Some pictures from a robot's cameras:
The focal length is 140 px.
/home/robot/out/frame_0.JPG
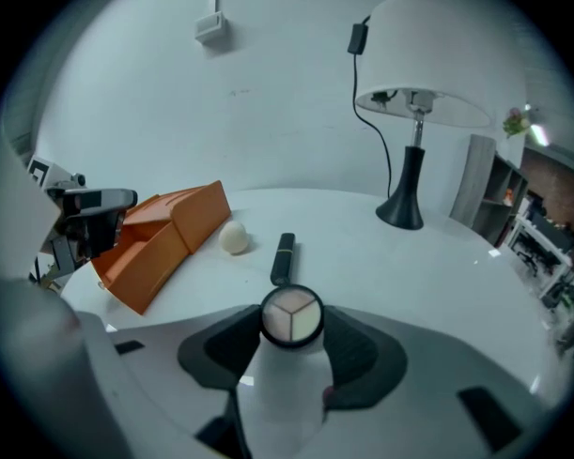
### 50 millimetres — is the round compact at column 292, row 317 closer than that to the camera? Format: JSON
{"estimate": false}

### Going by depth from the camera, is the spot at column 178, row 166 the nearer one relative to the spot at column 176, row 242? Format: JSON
{"estimate": false}

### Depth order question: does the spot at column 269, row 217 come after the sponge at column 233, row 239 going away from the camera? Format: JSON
{"estimate": true}

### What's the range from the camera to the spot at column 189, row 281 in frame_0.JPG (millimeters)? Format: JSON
{"estimate_mm": 166}

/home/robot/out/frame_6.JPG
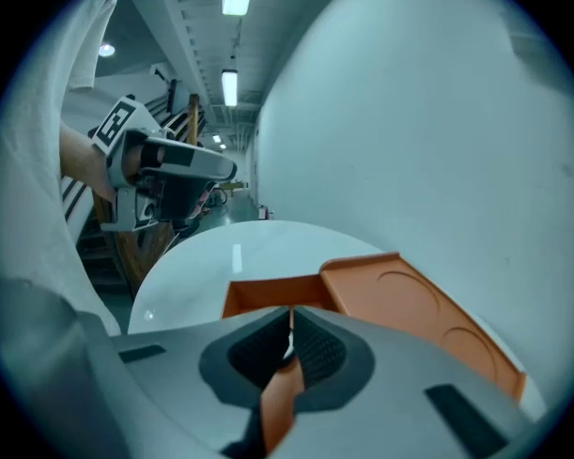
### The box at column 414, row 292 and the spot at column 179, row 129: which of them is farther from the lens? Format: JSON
{"estimate": "spot at column 179, row 129"}

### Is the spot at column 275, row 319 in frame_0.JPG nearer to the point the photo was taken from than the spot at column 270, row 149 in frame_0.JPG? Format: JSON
{"estimate": true}

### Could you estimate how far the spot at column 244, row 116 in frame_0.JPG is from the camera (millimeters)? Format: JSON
{"estimate_mm": 361}

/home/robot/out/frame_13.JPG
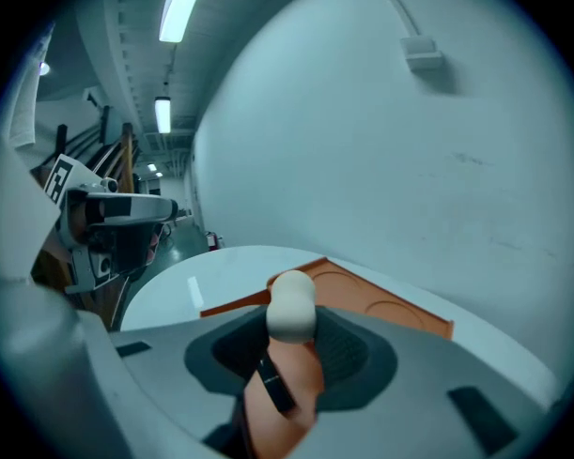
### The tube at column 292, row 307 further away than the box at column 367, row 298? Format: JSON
{"estimate": false}

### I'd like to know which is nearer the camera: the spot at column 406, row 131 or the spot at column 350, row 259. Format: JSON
{"estimate": "spot at column 406, row 131"}

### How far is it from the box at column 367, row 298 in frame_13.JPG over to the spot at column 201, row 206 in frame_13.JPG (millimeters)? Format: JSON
{"estimate_mm": 2803}

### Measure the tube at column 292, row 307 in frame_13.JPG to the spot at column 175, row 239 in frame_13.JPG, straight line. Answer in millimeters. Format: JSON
{"estimate_mm": 3401}

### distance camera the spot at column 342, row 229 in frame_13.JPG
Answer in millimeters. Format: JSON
{"estimate_mm": 417}

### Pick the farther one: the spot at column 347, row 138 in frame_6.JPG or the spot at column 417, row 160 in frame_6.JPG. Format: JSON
{"estimate": "spot at column 347, row 138 in frame_6.JPG"}

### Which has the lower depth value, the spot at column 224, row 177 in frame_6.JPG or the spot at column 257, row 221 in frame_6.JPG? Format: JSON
{"estimate": "spot at column 224, row 177 in frame_6.JPG"}

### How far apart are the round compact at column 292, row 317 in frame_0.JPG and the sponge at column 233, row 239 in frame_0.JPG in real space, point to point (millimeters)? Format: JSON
{"estimate_mm": 132}

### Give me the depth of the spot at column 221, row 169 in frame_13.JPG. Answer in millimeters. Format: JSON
{"estimate_mm": 1180}

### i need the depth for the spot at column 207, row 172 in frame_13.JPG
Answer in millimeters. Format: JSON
{"estimate_mm": 1693}

